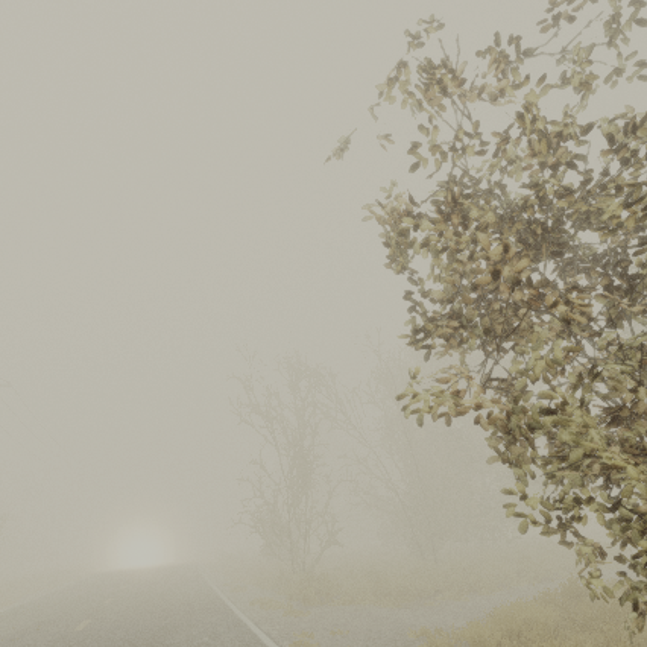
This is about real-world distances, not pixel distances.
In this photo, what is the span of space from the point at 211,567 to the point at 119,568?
10819 millimetres

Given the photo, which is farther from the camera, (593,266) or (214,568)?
(214,568)

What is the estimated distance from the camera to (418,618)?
34.7 ft

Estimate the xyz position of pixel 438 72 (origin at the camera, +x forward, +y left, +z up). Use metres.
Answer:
(4.06, -0.83, 1.87)

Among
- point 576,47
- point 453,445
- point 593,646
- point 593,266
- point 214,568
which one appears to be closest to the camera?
point 576,47

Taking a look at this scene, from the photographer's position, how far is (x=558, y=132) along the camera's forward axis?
3.90 meters

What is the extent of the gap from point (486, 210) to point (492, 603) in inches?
489

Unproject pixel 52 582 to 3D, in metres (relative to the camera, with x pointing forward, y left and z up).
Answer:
(26.30, 16.55, -15.84)

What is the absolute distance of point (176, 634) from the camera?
28.0 ft

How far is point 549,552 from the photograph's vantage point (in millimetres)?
20463

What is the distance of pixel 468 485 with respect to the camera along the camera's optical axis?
1007 inches

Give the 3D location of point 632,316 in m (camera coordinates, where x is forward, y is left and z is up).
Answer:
(4.03, -2.31, 0.01)

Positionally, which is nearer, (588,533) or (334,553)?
(334,553)

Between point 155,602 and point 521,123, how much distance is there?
49.6ft

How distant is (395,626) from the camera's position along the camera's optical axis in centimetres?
945

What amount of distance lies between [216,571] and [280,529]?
1233 cm

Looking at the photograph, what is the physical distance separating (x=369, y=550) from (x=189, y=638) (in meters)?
26.5

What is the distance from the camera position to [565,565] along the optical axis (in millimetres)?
18577

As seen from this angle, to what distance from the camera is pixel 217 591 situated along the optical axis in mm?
15989

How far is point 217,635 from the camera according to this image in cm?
837

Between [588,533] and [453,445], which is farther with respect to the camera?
[588,533]

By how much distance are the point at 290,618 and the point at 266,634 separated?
7.63 feet

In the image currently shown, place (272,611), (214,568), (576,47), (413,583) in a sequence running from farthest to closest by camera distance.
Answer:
(214,568), (413,583), (272,611), (576,47)
